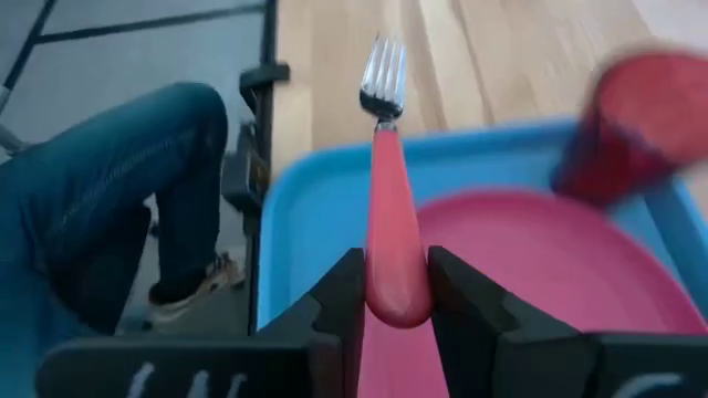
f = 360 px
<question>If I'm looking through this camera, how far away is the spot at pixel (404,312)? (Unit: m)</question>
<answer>0.09 m</answer>
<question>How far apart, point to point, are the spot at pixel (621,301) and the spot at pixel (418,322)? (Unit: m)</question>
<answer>0.26 m</answer>
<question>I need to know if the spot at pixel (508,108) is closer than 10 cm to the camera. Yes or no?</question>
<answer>no</answer>
